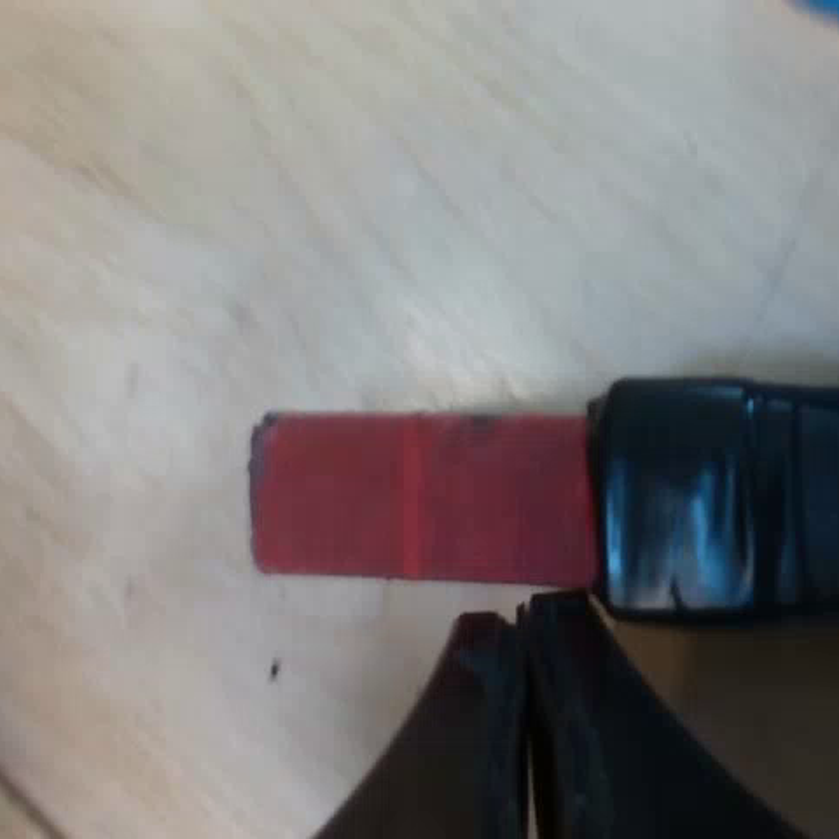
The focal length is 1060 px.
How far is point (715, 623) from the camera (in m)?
0.111
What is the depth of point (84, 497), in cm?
18.6
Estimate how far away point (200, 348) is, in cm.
17.2
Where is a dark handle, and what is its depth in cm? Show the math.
Position in the image: (755, 499)
Opposite edges: (826, 388), (826, 614)
Size in pixels = 614 - 388 = 226 px
True size ~ 2.3 cm
Distance = focal length * true size / size in pixels = 1060 * 2.3 / 226 = 10.8 cm
